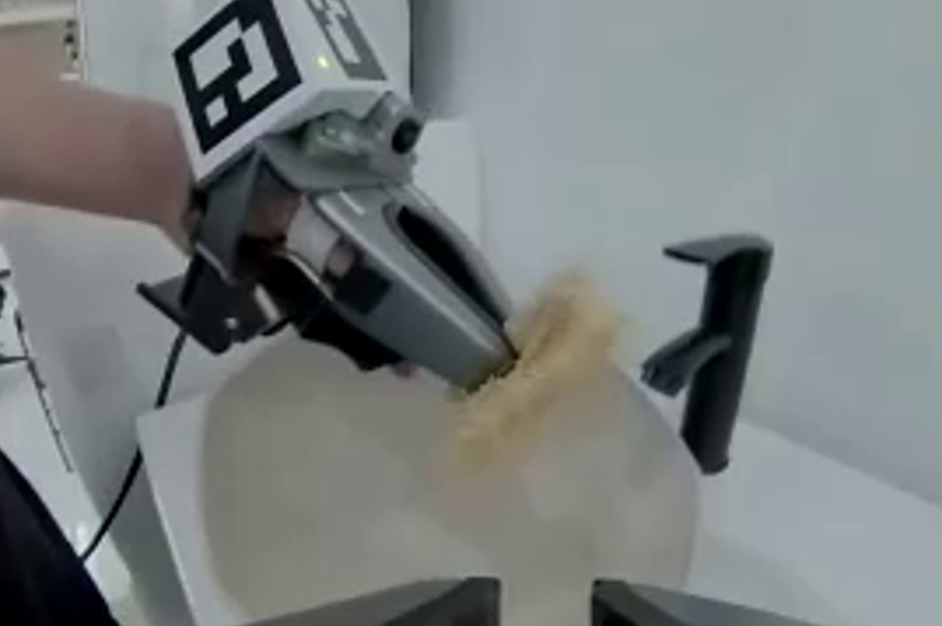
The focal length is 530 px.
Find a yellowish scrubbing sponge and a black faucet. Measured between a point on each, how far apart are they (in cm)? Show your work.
Yellowish scrubbing sponge: at (569, 330), depth ≈ 20.3 cm
Black faucet: at (733, 299), depth ≈ 33.6 cm
Difference across the image ≈ 11.4 cm
Depth difference = 33.6 - 20.3 = 13.3 cm
Straight-line distance = sqrt(difference across the image^2 + depth difference^2) = sqrt(11.4^2 + 13.3^2) = 17.5 cm
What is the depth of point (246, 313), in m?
0.21
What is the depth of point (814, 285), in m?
0.39
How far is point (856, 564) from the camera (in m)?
0.31
